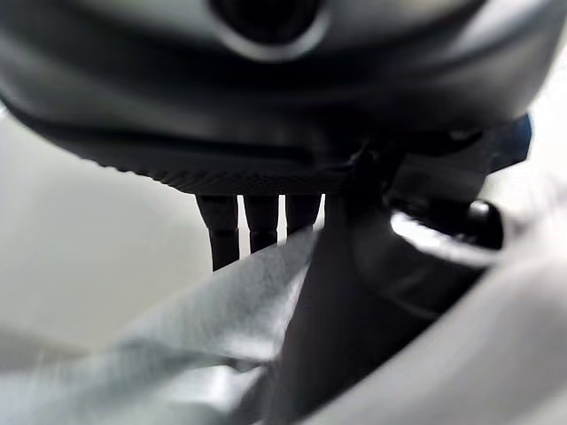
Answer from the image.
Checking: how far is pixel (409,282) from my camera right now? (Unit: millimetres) 74 mm, roughly.
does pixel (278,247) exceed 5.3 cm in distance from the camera Yes.
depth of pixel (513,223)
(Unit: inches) The depth is 3.8 in.
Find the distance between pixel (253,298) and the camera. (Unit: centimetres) About 13.4 cm.
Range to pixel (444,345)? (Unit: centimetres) Approximately 7.1 cm.
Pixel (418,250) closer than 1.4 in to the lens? No.
